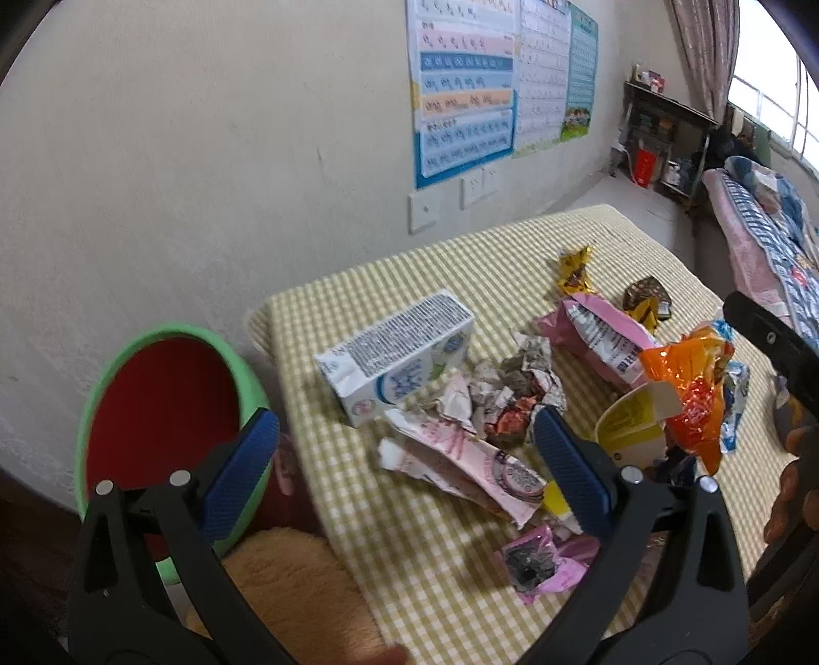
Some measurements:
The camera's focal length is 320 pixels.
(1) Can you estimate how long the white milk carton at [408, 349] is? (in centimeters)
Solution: 10.8 centimeters.
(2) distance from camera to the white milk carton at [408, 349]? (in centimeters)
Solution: 20.5 centimeters.
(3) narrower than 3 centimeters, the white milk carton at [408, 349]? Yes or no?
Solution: No.
